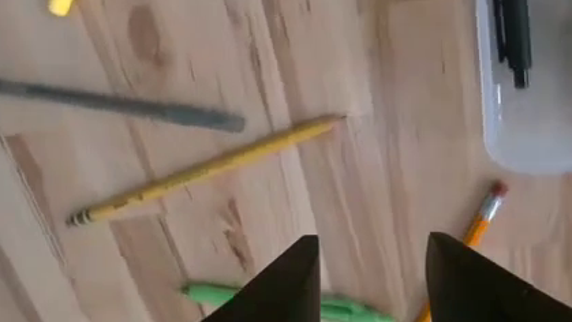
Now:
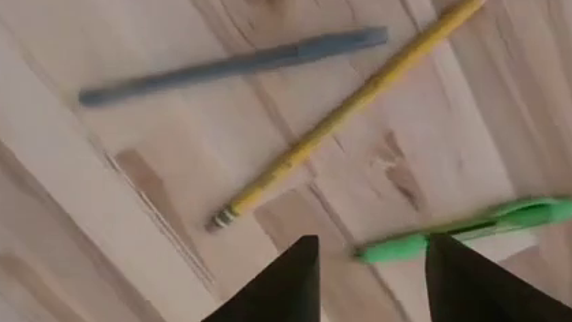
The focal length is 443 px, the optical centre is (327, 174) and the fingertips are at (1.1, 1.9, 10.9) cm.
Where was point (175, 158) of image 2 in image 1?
[53, 157]
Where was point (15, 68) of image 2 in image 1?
out of view
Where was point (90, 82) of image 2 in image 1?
out of view
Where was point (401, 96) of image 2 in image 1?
[248, 177]
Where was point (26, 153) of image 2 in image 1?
out of view
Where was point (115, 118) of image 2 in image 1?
[11, 108]
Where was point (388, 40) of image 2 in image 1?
[245, 129]
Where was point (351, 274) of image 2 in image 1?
[181, 304]
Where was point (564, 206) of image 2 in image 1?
[365, 316]
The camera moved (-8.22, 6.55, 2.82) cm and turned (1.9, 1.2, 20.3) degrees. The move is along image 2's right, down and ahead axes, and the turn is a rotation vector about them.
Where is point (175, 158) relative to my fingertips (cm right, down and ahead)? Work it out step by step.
Same point in image 1: (53, 157)
Lens distortion: small
Without the rotation = (53, 157) rotated by (-1.9, -1.2, -20.3) degrees = (53, 271)
Shift in x = 53 - 175 = -122 px
Pixels from centre = 53 - 327 = -274 px
Depth = (focal length * move right - pixels from centre * move ahead) / shift = (443 * (-8.22) - (-274) * 2.82) / (-122) = (-3641.46 - (-772.68)) / (-122) = -2868.78 / (-122) = 23.5 cm
Right of the camera = (x - centre x) * depth / focal length = (175 - 327) * 23.5 / 443 = -8.1 cm
Down from the camera = (y - centre y) * depth / focal length = (158 - 174) * 23.5 / 443 = -0.8 cm
From the fingertips = (right, down, depth) - fingertips = (-8.1, -0.8, 23.5) - (1.1, 1.9, 10.9) = (-9.2, -2.7, 12.6) cm
Between the fingers? no
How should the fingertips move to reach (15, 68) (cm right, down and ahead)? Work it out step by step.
Same point in image 1: out of view, so can't triangulate
Depth by eye ≈ 21.2 cm
Right of the camera ≈ -15.1 cm
Down from the camera ≈ -5.1 cm
From the fingertips = (right, down, depth) - fingertips = (-15.1, -5.1, 21.2) - (1.1, 1.9, 10.9) = (-16.2, -7.0, 10.3) cm
Between the fingers? no
